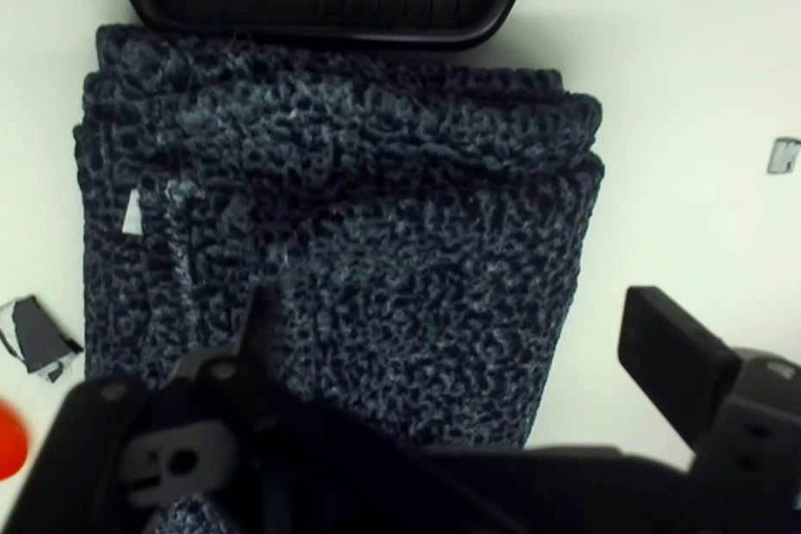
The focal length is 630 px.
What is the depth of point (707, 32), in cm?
42.0
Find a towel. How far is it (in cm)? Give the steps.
Pixel: (360, 180)
Edges: (85, 216), (578, 267)
Size in pixels = √((578 − 85)² + (267 − 216)²) = 496 px
Actual size ≈ 30.7 cm
Depth = focal length × actual size ÷ size in pixels = 630 × 30.7 ÷ 496 = 39.0 cm
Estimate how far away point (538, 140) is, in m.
0.35
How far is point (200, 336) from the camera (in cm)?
40.6
